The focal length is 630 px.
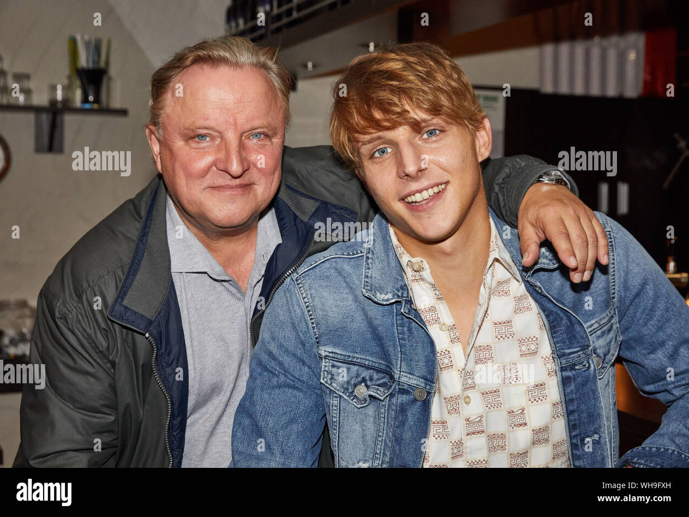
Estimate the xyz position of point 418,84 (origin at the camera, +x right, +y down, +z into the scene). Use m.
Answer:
(0.13, -0.31, 1.14)

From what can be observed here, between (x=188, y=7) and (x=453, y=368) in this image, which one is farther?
(x=188, y=7)

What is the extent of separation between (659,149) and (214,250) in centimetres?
294

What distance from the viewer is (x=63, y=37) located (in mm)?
2881

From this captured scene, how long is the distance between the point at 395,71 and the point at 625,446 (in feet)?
3.39

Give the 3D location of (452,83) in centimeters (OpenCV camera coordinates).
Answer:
(20, -32, 117)

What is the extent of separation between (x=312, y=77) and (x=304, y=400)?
226 cm

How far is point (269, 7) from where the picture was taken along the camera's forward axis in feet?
8.12

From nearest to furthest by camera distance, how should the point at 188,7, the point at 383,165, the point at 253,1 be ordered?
the point at 383,165 < the point at 253,1 < the point at 188,7

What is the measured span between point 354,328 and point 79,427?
56 centimetres

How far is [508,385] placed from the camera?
1119mm

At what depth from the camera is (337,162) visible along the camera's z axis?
1466mm

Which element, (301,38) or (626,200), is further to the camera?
(626,200)

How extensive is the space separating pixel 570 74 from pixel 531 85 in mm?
206

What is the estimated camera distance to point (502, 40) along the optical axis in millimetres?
3366

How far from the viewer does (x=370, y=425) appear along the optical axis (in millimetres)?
1164

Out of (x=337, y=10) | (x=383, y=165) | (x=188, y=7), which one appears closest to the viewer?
(x=383, y=165)

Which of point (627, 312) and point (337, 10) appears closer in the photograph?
point (627, 312)

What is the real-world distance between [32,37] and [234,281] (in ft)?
7.16

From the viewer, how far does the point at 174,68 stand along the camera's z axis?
128 cm

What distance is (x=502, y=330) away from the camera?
1.17m

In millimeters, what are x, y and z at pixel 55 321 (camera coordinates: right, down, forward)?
(-557, 122, 1219)

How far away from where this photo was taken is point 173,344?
1.24 metres
